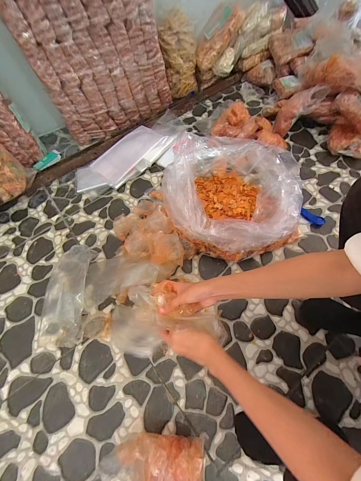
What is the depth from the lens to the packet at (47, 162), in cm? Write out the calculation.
Opposite edges: (33, 169), (60, 153)
True size parallel to the image plane ≈ 12.7 cm
Size in the image = √((60 − 33)² + (169 − 153)²) = 31 px
Focal length ≈ 210 px
Depth = focal length × true size ÷ size in the image = 210 × 12.7 ÷ 31 = 86.0 cm
